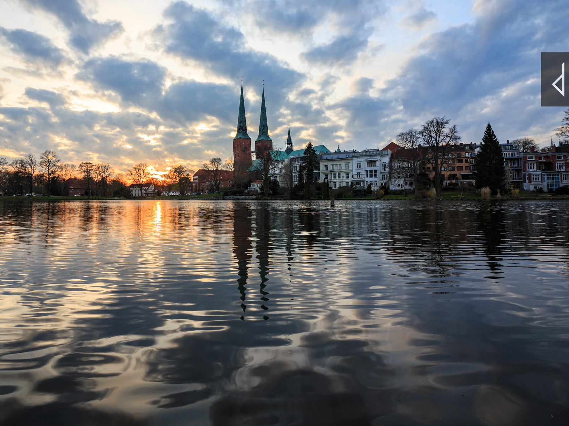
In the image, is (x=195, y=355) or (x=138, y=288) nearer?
(x=195, y=355)

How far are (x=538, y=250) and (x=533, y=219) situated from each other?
11425mm

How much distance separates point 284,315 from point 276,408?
194 cm

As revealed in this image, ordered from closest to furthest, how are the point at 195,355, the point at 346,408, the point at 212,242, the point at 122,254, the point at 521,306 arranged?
the point at 346,408 < the point at 195,355 < the point at 521,306 < the point at 122,254 < the point at 212,242

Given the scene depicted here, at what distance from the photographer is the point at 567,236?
39.2 ft

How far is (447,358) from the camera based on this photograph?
3248 millimetres

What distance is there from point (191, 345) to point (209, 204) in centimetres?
5261

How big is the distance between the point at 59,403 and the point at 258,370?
1481mm

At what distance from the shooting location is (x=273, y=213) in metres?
28.4

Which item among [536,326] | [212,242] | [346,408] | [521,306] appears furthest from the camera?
[212,242]

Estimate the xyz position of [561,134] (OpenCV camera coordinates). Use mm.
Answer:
(41534, -11852, 53171)

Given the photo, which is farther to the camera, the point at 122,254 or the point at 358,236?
the point at 358,236

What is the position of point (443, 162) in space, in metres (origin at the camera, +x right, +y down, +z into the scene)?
(29.08, -9.21, 65.40)

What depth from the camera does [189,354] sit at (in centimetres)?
343

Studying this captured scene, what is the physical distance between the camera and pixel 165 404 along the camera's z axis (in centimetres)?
261

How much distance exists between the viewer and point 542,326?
4.04 m

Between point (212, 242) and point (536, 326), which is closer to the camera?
point (536, 326)

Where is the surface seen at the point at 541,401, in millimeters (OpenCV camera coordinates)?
(1846, 1362, 2553)

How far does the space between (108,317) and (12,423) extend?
7.18ft

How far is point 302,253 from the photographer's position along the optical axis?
30.6 ft

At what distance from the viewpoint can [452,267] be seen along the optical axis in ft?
24.2

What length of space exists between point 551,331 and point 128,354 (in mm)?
4413

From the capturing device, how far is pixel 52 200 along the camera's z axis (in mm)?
78633
